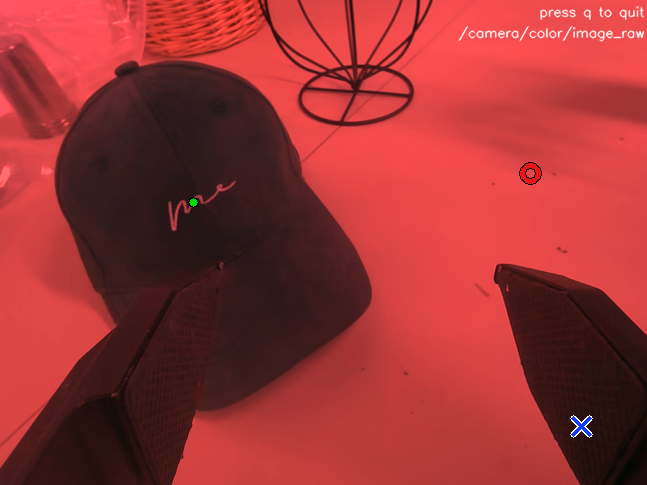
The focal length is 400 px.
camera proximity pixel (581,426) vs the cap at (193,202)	Pixel (581,426).
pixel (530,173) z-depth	295 millimeters.
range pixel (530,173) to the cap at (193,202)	244 millimeters.
